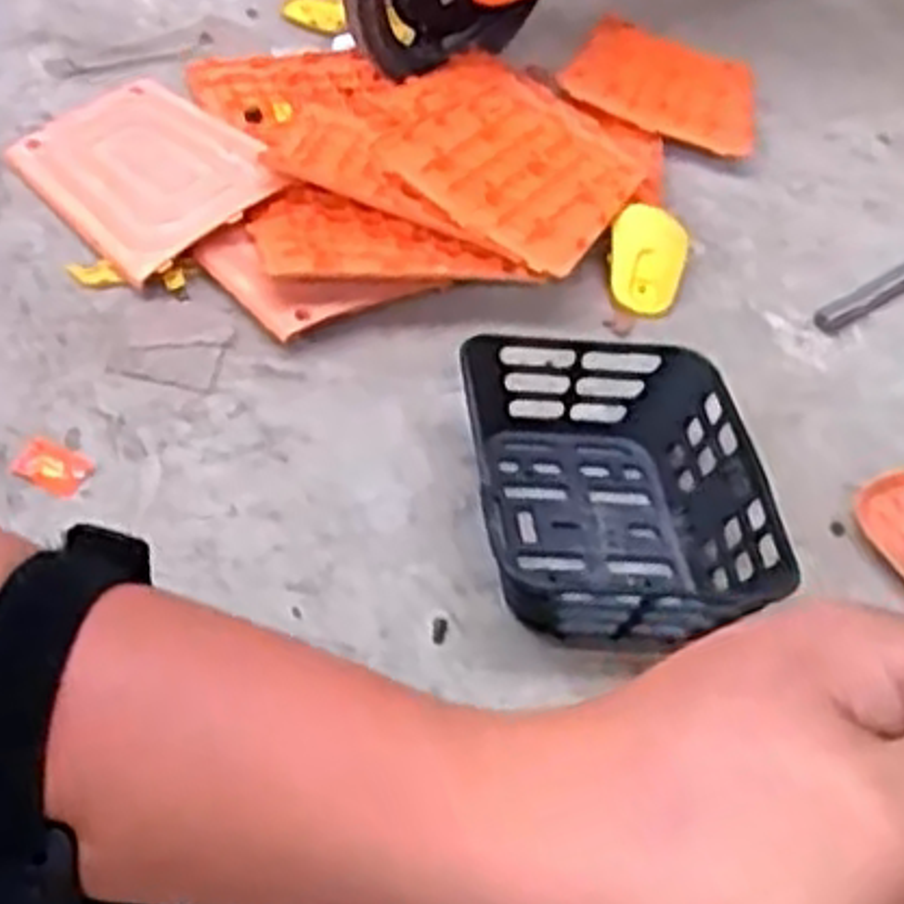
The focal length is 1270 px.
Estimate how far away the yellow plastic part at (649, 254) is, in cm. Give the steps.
Endpoints: (648, 203), (648, 320)
Real size ~ 13.7 cm
Size in pixels = 320 - 203 = 117 px
Distance = focal length * real size / size in pixels = 1270 * 13.7 / 117 = 148.7 cm
